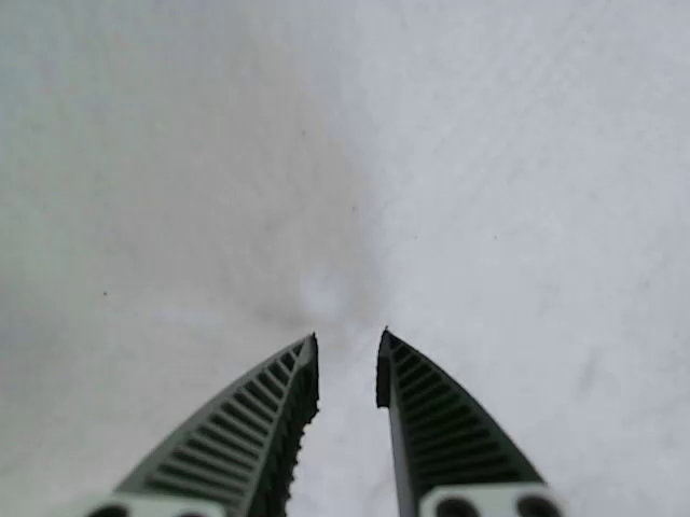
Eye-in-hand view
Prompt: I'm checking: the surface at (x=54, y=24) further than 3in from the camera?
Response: yep

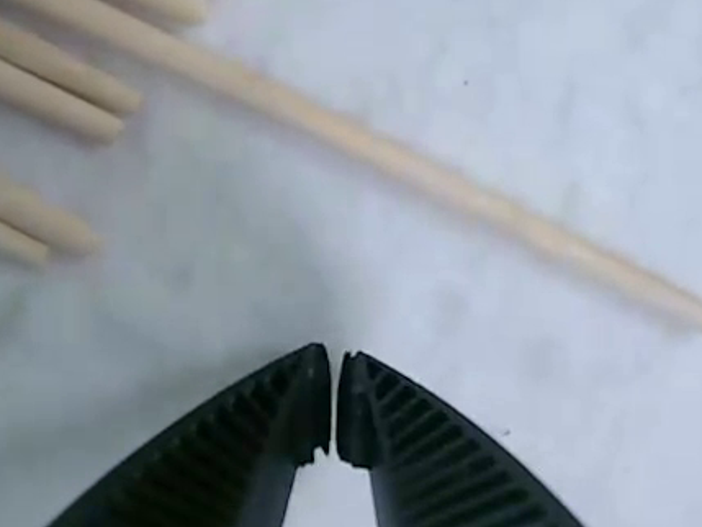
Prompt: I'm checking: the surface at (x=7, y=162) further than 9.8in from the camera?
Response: nope

